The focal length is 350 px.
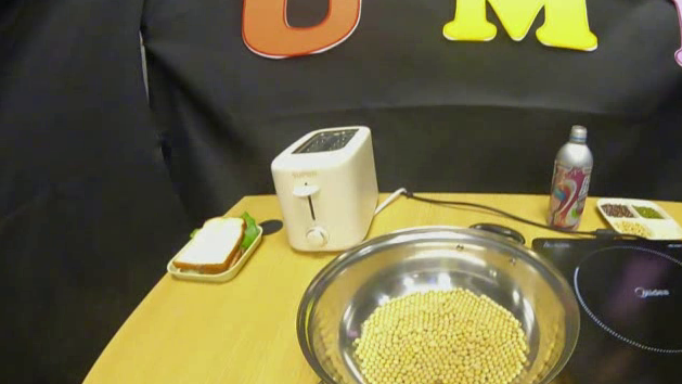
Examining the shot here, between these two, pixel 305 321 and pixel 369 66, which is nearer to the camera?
pixel 305 321

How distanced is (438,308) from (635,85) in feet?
2.35

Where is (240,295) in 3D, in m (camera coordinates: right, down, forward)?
(-0.148, 0.153, 0.455)

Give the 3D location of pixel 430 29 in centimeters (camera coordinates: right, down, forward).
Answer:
(15.8, -39.9, 65.2)

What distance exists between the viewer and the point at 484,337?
1.004ft

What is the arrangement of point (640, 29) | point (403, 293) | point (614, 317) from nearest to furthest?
point (614, 317)
point (403, 293)
point (640, 29)

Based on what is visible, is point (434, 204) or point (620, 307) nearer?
point (620, 307)

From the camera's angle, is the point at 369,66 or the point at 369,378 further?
the point at 369,66

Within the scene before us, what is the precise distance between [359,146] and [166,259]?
2.008ft

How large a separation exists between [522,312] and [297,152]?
41.0cm

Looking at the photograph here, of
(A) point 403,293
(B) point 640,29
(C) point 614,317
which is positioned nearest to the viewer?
(C) point 614,317

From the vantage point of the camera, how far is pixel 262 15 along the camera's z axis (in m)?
0.68

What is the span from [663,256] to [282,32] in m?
0.84

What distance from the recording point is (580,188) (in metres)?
0.43

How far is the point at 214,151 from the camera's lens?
830 millimetres

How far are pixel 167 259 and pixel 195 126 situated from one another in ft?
1.22

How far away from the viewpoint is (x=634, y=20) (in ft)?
1.59

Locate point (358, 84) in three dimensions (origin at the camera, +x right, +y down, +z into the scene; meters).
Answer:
(0.024, -0.265, 0.725)

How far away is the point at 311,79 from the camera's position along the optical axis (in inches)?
28.96

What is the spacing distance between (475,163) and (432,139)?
0.375ft

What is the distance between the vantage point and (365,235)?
1.827 ft

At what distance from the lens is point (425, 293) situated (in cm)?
38.6

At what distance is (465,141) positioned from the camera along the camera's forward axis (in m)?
0.72
